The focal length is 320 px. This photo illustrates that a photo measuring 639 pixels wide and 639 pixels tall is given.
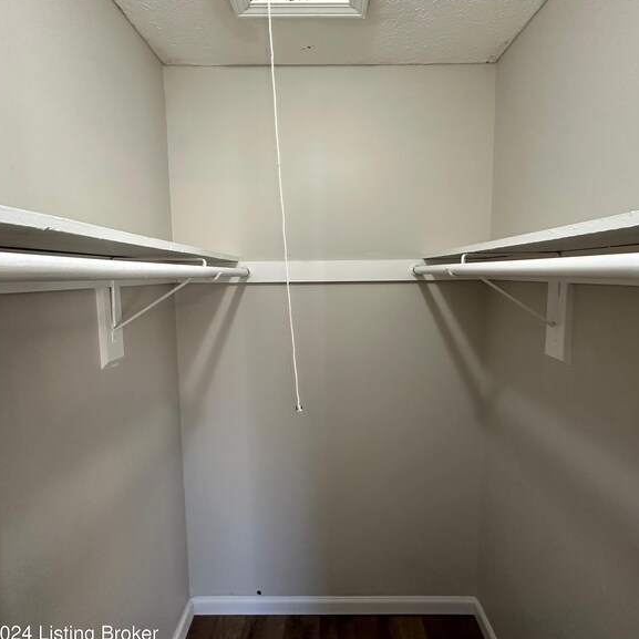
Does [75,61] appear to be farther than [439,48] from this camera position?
No

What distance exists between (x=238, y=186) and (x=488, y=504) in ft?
5.27

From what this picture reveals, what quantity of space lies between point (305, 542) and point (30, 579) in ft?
3.20

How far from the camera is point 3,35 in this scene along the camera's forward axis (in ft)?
1.98

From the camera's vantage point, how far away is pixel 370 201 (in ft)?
4.11

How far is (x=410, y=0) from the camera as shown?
2.90 ft

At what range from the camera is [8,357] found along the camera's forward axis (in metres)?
0.63

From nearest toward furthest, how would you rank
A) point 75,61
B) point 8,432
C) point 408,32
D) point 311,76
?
point 8,432
point 75,61
point 408,32
point 311,76

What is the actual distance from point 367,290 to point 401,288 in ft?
0.45

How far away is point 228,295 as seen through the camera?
51.0 inches

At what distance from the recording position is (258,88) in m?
1.20

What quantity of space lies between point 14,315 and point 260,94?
1.08 meters

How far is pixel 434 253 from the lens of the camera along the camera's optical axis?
1.17 meters

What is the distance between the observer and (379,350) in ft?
4.29

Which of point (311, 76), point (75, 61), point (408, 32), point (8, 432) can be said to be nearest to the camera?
point (8, 432)

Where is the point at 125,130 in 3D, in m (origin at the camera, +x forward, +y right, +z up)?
(0.98, -0.59, 0.58)

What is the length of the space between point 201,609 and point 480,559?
1204 millimetres

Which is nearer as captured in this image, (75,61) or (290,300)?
(75,61)

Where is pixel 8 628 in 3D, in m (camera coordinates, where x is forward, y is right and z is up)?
(0.63, -0.58, -0.57)

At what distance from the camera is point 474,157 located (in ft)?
3.99

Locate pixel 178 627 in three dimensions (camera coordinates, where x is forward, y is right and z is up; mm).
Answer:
(1296, -543, -1192)

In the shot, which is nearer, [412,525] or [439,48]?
[439,48]

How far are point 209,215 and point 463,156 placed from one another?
40.1 inches
